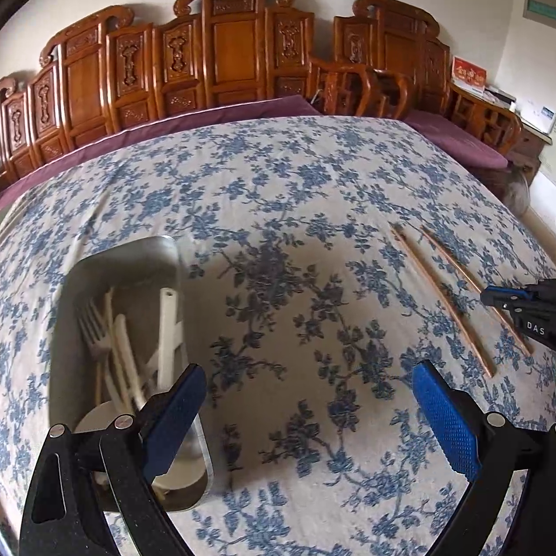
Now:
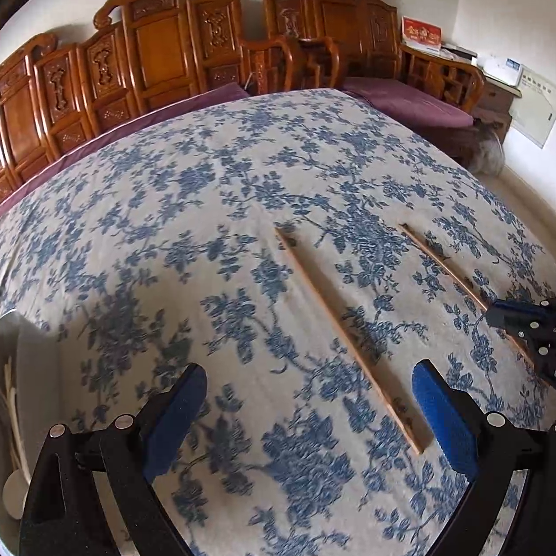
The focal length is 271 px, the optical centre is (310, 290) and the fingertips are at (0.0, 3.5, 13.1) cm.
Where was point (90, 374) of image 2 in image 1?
[238, 307]
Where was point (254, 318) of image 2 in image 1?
[387, 280]
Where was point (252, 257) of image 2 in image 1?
[377, 241]
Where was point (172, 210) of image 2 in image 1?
[301, 195]
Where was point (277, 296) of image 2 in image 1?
[400, 269]
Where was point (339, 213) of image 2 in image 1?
[429, 224]
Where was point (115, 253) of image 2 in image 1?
[251, 217]
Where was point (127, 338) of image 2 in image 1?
[280, 281]
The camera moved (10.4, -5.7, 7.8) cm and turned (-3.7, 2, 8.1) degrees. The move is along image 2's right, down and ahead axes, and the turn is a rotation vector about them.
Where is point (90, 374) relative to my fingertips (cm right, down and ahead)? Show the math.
In image 1: (238, 307)
Lens distortion: too large to triangulate
Depth by eye: about 15.4 cm
Right of the camera: about -17.4 cm
Down from the camera: about 6.7 cm
Offset = (right, down, depth) - fingertips = (-17.4, 6.7, 15.4) - (0.0, 3.5, 13.1) = (-17.4, 3.2, 2.3) cm
If I closed now, would that point be between the fingertips? no
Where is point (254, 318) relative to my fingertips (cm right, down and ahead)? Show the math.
In image 1: (387, 280)
Lens distortion: small
Without the rotation = (387, 280) rotated by (3.7, -2, -8.1) degrees = (374, 253)
Disparity in x = 374 - 254 = 120 px
Pixels from centre = 374 - 310 = 64 px
Depth = (focal length * move right - pixels from centre * move ahead) / disparity = (271 * 10.4 - 64 * 7.8) / 120 = (2818.4 - 499.2) / 120 = 2319.2 / 120 = 19.3 cm
Right of the camera = (x - centre x) * depth / focal length = (254 - 310) * 19.3 / 271 = -4.0 cm
Down from the camera = (y - centre y) * depth / focal length = (318 - 290) * 19.3 / 271 = 2.0 cm
Offset = (right, down, depth) - fingertips = (-4.0, 2.0, 19.3) - (0.0, 3.5, 13.1) = (-4.0, -1.5, 6.2) cm
If I closed now, would that point be between the fingertips? no
